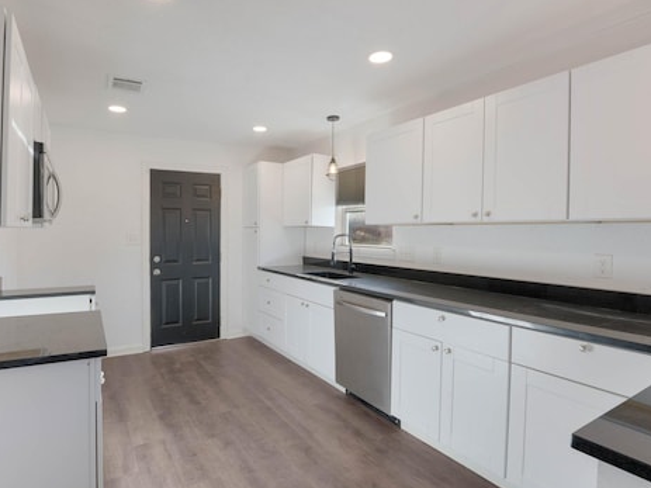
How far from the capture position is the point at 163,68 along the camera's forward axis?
7.88 ft

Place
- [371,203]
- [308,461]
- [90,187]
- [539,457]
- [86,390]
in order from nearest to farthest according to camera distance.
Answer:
[86,390], [539,457], [308,461], [371,203], [90,187]

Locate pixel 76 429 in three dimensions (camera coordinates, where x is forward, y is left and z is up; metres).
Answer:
(1.25, 0.85, -0.63)

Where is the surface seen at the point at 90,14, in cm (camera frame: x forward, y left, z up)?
(179, 117, 114)

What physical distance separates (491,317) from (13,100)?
2258 mm

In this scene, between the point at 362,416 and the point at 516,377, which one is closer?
the point at 516,377

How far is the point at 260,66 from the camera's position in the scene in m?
2.42

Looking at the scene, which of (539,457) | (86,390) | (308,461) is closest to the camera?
(86,390)

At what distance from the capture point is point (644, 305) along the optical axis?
79.6 inches

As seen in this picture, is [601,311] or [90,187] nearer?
[601,311]

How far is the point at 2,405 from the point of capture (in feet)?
3.81

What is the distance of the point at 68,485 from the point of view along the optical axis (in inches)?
49.0

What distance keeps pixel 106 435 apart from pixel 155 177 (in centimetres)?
266

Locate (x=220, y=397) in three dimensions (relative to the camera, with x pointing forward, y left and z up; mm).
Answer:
(3027, 859, -1233)

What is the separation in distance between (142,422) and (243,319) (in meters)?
2.20

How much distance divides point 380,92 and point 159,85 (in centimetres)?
165

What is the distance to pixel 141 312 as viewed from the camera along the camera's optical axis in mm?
4061

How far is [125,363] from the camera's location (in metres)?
3.72

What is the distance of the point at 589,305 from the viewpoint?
7.24ft

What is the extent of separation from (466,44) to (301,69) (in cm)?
99

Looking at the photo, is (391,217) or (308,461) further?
(391,217)

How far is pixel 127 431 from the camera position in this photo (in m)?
2.48

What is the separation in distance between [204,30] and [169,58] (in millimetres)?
447
